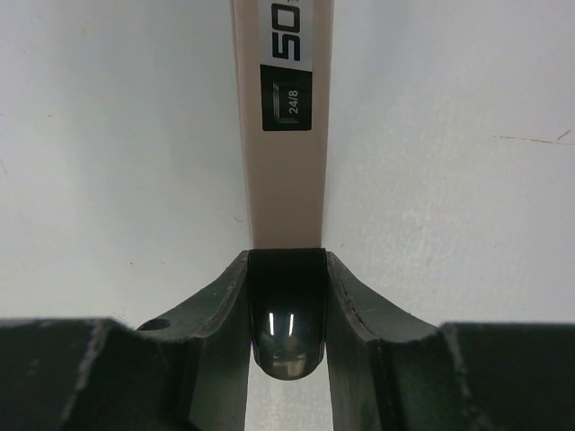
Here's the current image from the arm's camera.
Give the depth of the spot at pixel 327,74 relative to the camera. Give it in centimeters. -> 11.3 centimeters.
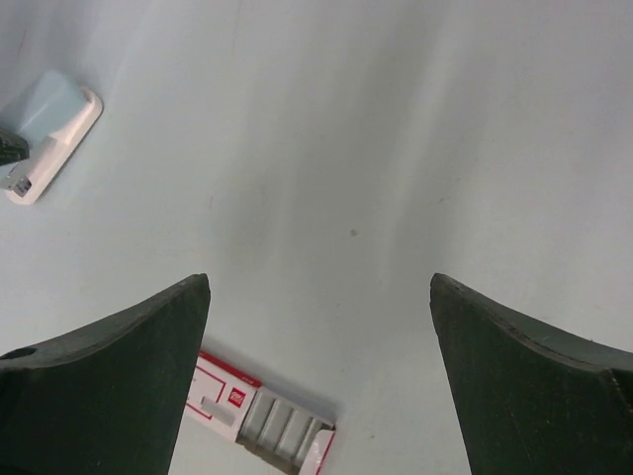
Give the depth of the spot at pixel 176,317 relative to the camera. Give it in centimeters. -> 11.7 centimeters.
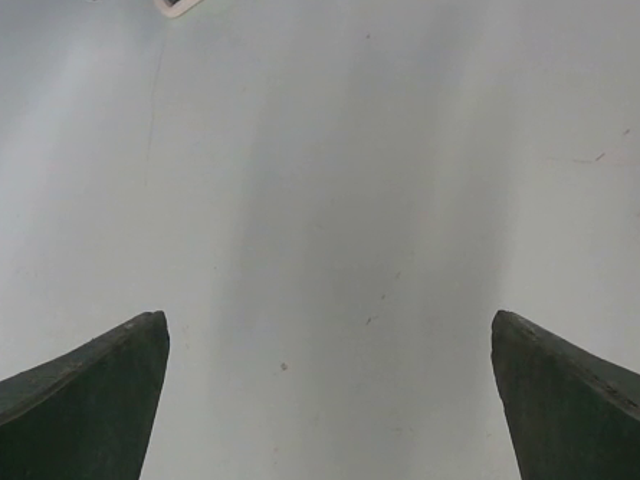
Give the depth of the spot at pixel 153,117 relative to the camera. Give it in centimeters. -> 40.6 centimeters.
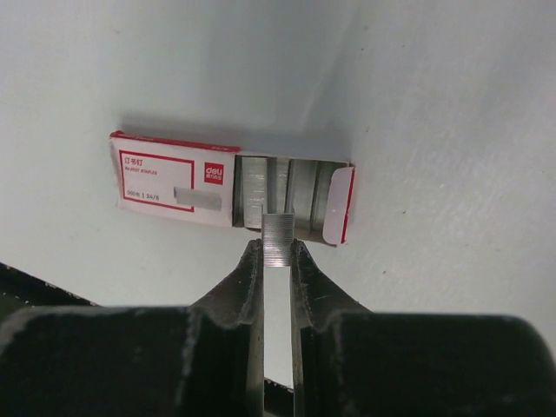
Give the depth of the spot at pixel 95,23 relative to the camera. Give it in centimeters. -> 16.3 centimeters.
